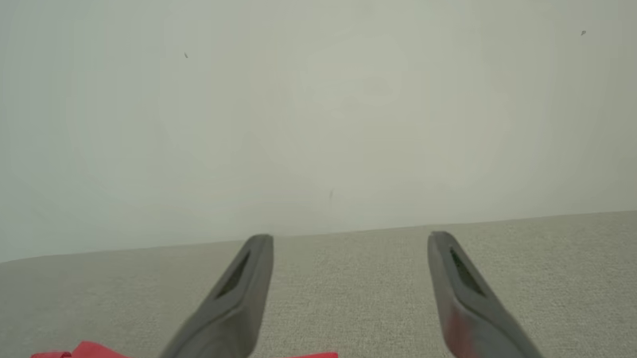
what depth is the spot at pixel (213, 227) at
Approx. 72.4 cm
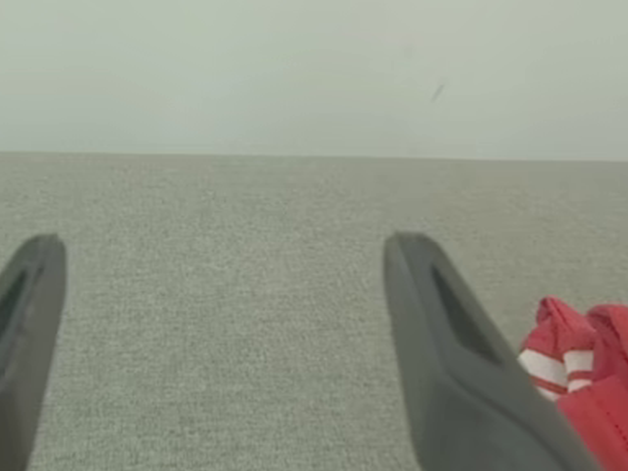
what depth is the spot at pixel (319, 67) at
Approx. 68.3 cm
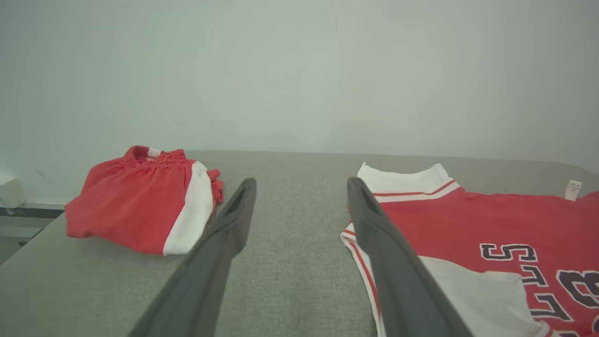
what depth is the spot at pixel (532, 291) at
Approx. 20.8 cm
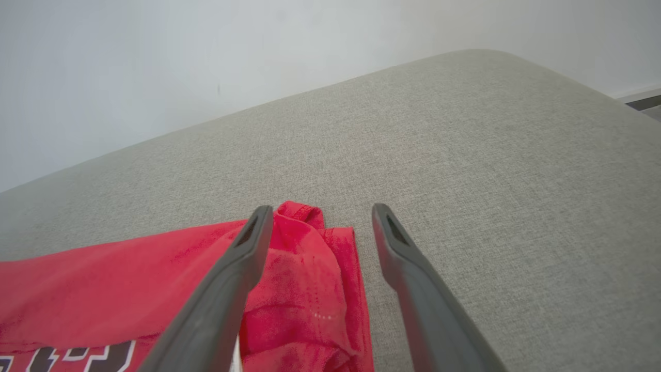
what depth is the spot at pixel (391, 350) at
Approx. 12.3 cm
